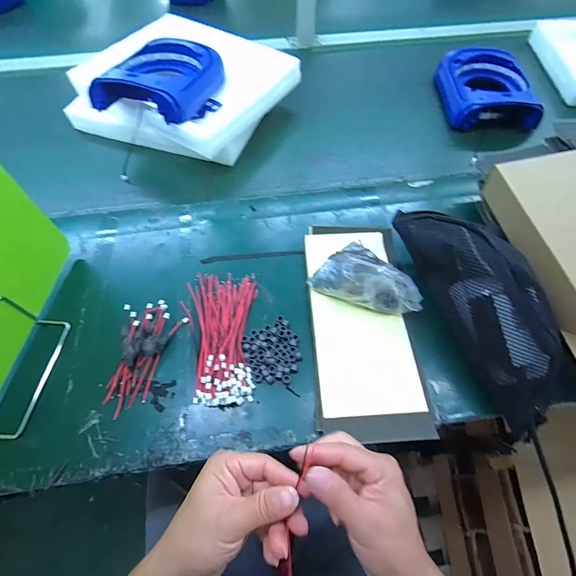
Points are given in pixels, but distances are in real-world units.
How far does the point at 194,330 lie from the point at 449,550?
0.82m

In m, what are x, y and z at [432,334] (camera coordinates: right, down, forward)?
(0.199, 0.063, 0.459)

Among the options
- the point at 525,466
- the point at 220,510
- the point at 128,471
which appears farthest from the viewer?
the point at 525,466

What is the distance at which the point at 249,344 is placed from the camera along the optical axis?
434 mm

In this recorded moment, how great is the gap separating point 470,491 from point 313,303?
26.06 inches

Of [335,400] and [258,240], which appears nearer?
[335,400]

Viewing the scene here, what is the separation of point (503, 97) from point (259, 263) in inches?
21.42

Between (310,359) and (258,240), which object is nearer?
(310,359)

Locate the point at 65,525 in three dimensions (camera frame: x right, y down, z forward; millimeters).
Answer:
(-603, 644, 906)

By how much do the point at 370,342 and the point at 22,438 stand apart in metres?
0.42

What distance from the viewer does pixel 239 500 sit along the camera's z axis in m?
0.26

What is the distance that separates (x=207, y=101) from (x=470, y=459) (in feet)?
3.14

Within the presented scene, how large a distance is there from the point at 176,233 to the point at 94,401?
26.7cm

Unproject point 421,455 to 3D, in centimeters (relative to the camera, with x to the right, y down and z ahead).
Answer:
(35.9, 45.2, 90.1)

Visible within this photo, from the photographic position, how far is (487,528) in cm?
71.6

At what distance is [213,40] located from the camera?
691 millimetres

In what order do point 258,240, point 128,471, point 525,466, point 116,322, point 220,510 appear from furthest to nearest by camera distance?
point 525,466
point 258,240
point 116,322
point 128,471
point 220,510

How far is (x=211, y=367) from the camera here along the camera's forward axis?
41.0 cm

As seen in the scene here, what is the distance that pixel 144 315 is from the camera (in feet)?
1.49

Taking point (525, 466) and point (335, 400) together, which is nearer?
point (335, 400)

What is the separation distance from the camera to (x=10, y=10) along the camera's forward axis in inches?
35.49

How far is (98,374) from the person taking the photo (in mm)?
415

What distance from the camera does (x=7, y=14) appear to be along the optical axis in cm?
90.4
